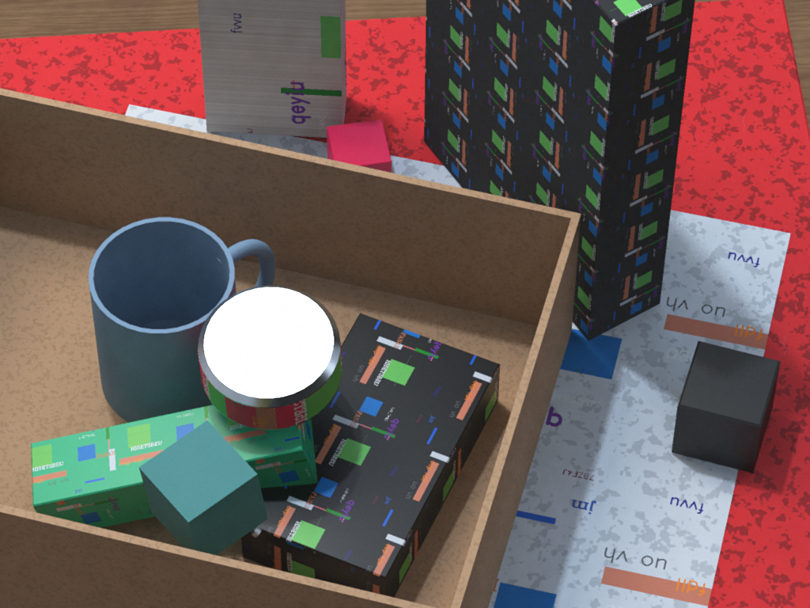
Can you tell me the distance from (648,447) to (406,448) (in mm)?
161

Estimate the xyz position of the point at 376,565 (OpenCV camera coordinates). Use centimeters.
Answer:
(-1.7, 15.5, 187.2)

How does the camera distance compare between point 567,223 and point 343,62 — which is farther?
point 343,62

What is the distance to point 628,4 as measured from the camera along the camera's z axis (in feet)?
5.877

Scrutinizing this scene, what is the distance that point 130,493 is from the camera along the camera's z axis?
1.895 metres

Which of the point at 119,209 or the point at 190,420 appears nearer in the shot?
the point at 190,420

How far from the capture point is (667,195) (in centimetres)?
194.9

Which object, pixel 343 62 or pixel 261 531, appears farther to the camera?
pixel 343 62

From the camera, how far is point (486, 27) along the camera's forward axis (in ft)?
6.382

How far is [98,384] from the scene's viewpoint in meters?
1.999

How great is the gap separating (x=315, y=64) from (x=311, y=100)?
3.6 cm

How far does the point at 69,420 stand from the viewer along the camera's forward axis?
78.05 inches

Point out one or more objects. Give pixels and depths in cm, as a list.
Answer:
- mug (160, 294): 200.4 cm
- can (270, 357): 187.1 cm

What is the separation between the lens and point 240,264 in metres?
2.057

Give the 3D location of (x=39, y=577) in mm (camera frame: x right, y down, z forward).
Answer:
(-214, 160, 1850)

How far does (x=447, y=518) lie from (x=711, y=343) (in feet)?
0.715

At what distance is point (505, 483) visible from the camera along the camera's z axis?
6.068ft

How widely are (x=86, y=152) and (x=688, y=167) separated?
0.405 metres
